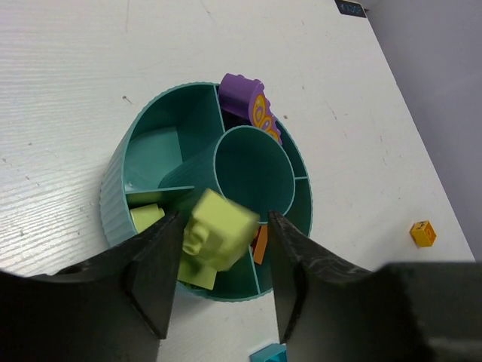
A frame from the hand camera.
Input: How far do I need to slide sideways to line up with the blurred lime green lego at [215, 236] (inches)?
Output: Left by 0.2 inches
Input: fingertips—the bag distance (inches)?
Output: I can't find the bag in this picture.
